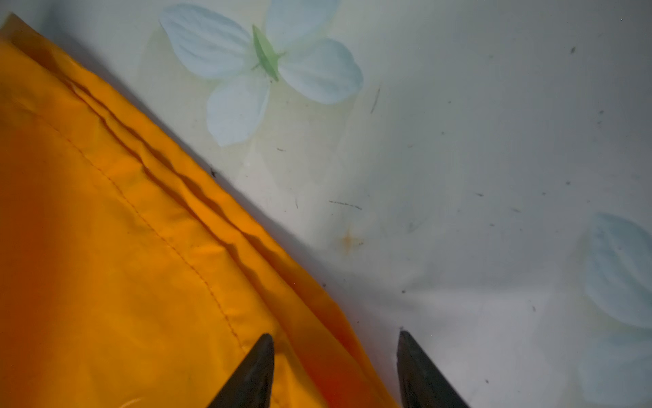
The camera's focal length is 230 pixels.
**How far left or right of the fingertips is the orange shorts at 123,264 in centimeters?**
11.0 cm left

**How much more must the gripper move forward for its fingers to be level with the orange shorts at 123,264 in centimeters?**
around 3.8 cm

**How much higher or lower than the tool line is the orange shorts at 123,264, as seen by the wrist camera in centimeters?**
0.8 cm up

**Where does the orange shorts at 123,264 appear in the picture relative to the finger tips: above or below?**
above

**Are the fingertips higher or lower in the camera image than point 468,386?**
higher

